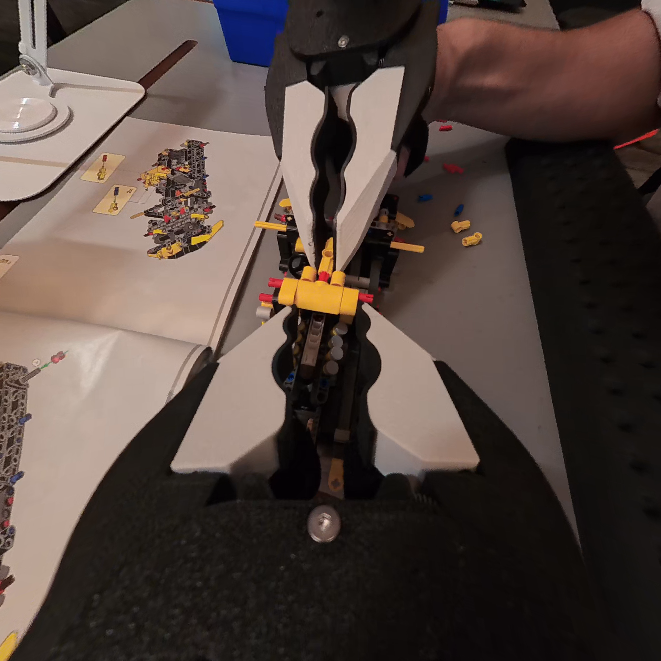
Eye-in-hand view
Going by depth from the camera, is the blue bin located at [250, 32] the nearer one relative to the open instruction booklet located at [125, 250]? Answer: No
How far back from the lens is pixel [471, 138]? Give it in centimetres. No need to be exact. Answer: About 33 centimetres from the camera.
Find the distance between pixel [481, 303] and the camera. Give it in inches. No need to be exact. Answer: It's 9 inches away.
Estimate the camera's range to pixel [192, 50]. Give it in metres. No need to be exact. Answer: 0.40 metres.
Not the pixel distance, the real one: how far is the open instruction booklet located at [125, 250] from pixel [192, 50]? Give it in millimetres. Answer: About 386 millimetres.
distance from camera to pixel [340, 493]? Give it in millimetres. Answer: Close to 158 millimetres.
